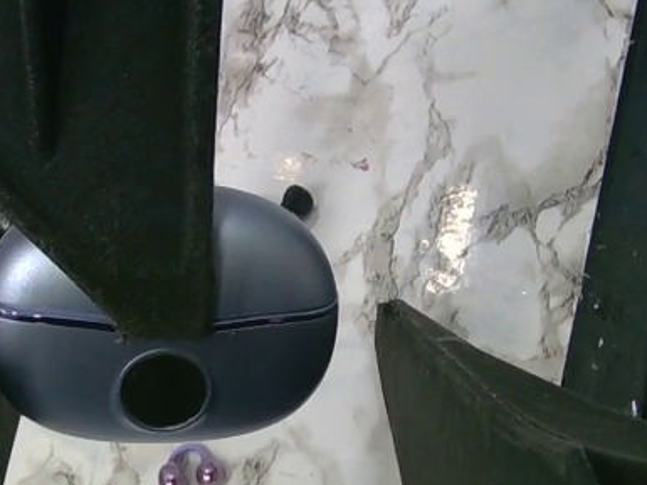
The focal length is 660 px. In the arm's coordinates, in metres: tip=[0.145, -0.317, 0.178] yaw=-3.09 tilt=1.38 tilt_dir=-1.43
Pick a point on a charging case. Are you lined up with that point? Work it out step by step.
Charging case: pixel (86, 381)
Where the gripper would land, going straight down: (203, 317)
Offset right in the image ≈ -0.003 m
Offset up in the image ≈ -0.024 m
Image right, in the arm's axes = (cos(yaw), sin(yaw)) = (cos(-3.09), sin(-3.09)) = (-0.999, -0.052)
Image up, in the arm's axes = (-sin(yaw), cos(yaw)) = (0.052, -0.999)
Move = offset right · image right + offset up · image up = -0.003 · (-0.999, -0.052) + (-0.024) · (0.052, -0.999) = (0.002, 0.024) m
Target = tip + move = (0.145, -0.317) + (0.002, 0.024) = (0.147, -0.293) m
Distance to move = √(0.002² + 0.024²) = 0.024 m
Lined up (within 0.02 m)? 0.024 ≥ 0.02, so no
